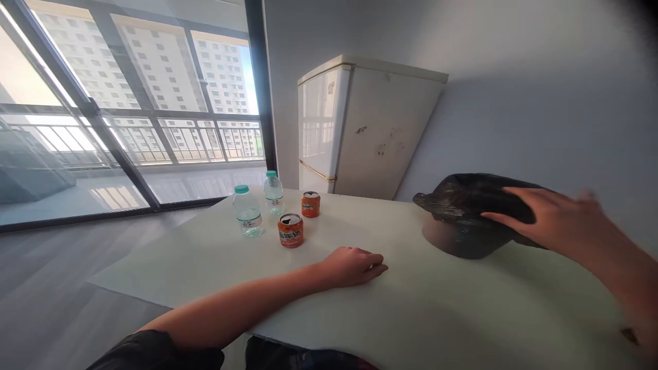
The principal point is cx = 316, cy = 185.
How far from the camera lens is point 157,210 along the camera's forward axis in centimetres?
178.9

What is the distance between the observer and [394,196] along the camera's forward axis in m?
1.194

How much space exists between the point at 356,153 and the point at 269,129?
1.079 metres

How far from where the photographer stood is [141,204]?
4.056 metres

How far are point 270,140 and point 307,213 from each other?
132.1 cm

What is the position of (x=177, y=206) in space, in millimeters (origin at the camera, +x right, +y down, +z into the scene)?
(-1309, 261, 1505)

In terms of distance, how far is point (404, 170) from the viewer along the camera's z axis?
101.3 centimetres

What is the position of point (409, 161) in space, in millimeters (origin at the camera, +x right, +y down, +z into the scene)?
(569, -191, 966)

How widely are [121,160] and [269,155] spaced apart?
126.6cm

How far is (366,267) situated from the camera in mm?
310

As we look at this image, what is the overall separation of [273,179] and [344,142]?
15.71 inches

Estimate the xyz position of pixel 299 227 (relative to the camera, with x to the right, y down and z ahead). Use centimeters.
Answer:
(-4.2, 14.0, 40.6)

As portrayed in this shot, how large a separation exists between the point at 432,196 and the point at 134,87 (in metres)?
2.986

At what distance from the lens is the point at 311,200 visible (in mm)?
533

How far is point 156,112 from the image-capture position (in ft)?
6.482

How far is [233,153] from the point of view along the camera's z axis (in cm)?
301.4

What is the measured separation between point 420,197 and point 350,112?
1.660ft

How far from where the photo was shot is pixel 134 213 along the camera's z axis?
5.756ft
